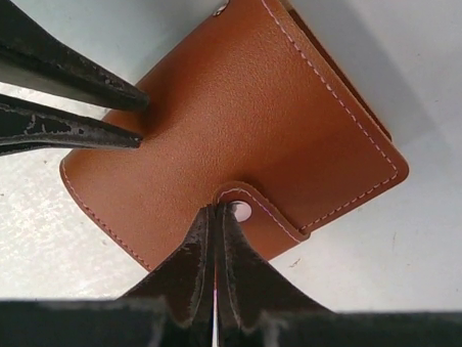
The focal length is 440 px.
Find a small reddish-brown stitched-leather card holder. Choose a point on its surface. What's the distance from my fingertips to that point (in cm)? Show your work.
Where the fingertips would meet: pixel (215, 216), depth ~ 14.9 cm
Small reddish-brown stitched-leather card holder: pixel (263, 132), depth ~ 13.8 cm
Ahead = object depth - fingertip depth = 13.8 - 14.9 = -1.1 cm
Right of the fingertips ~ 1.5 cm
Down from the fingertips ~ -2.7 cm
Straight-line distance = sqrt(ahead**2 + right**2 + down**2) = sqrt((-1.1)**2 + 1.5**2 + (-2.7)**2) = 3.3 cm
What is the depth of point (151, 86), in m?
0.146
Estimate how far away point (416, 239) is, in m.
0.170
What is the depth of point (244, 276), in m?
0.087
